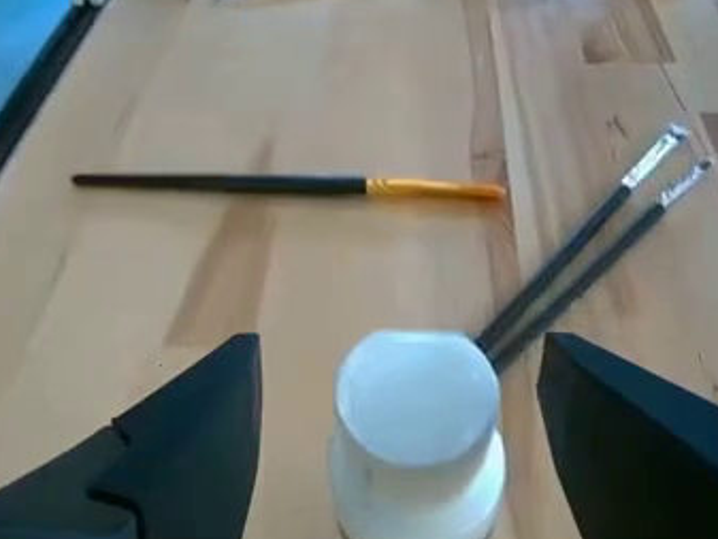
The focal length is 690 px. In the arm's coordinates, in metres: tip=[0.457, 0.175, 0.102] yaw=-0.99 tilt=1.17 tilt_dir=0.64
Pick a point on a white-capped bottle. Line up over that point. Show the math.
White-capped bottle: pixel (414, 452)
Spot straight below the gripper: (414, 376)
Offset right in the picture: about -0.001 m
Offset up in the picture: about -0.012 m
Picture right, in the arm's axes = (cos(yaw), sin(yaw)) = (cos(-0.99), sin(-0.99)) = (0.549, -0.836)
Picture up, in the arm's axes = (-sin(yaw), cos(yaw)) = (0.836, 0.549)
Move = offset right * picture right + offset up * picture up = -0.001 * (0.549, -0.836) + (-0.012) * (0.836, 0.549) = (-0.011, -0.006) m
New position = tip + move = (0.457, 0.175) + (-0.011, -0.006) = (0.446, 0.169) m
Length of the move = sqrt((-0.011)^2 + (-0.006)^2) = 0.013 m
Lined up to begin with (within 0.02 m)? 0.013 < 0.02, so yes
